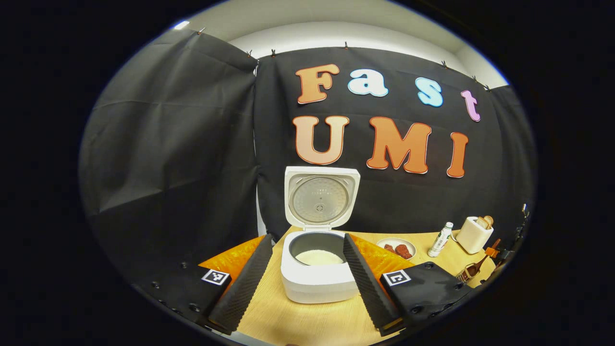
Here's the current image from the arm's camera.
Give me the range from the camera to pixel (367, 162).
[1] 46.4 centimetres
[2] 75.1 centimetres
2
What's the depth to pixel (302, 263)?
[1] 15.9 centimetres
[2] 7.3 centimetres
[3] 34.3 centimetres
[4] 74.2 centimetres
3
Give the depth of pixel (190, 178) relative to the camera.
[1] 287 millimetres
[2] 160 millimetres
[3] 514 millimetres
3
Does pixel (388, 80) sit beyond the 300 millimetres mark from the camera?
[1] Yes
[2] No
1
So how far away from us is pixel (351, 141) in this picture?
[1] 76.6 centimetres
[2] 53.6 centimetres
1
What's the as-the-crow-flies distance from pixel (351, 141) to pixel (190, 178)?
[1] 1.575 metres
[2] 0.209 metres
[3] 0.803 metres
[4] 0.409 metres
3
